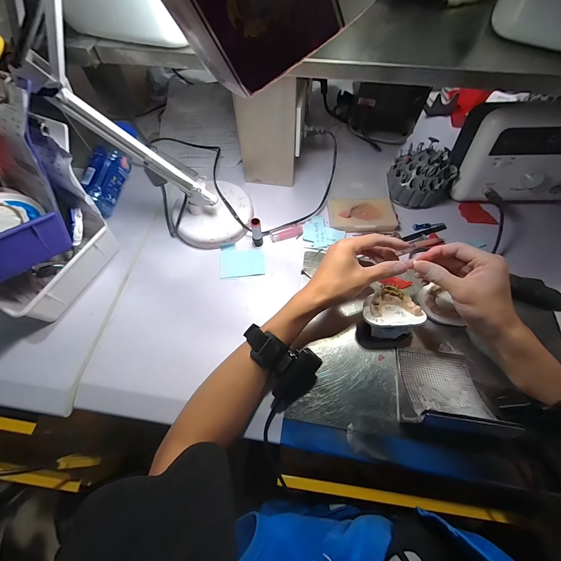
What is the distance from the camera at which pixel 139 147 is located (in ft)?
1.21

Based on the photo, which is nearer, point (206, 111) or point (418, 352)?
point (418, 352)

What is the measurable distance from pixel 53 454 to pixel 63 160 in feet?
2.06

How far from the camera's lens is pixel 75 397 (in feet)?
1.21

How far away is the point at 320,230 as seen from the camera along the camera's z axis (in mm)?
474

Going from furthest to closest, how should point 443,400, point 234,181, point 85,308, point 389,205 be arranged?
point 234,181, point 389,205, point 85,308, point 443,400

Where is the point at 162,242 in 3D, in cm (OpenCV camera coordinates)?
(-21.1, -6.8, 47.3)

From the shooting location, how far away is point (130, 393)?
0.37 meters

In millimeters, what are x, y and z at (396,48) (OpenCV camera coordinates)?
(185, -370, 422)

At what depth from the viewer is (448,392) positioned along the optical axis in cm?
34.2

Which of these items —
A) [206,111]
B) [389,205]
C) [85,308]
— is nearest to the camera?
[85,308]

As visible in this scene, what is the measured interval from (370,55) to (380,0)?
0.07m

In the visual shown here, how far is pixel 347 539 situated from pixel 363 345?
0.21 meters

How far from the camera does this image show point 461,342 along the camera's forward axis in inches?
15.39

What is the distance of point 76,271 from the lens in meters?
0.40

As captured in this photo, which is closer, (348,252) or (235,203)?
(348,252)

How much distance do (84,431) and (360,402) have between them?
0.64 metres

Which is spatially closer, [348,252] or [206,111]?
[348,252]

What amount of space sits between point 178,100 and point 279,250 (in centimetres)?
49.2

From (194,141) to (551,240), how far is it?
0.73 meters

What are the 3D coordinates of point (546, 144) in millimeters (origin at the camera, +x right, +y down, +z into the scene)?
(395, -202, 392)

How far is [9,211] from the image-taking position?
34.0 centimetres

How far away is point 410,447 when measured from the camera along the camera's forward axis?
360 millimetres
